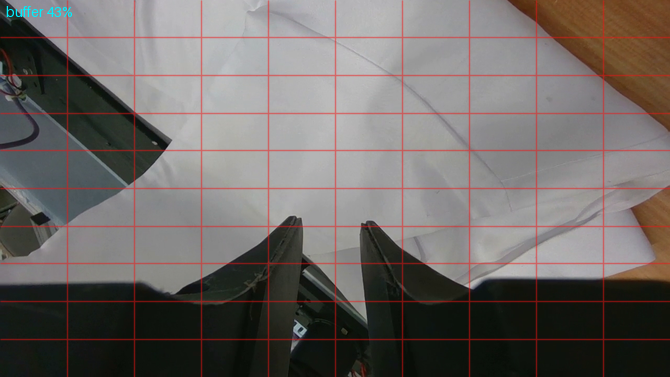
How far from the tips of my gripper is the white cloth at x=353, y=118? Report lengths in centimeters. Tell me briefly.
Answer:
Measured from the fingertips, the white cloth at x=353, y=118 is 11.0 centimetres away.
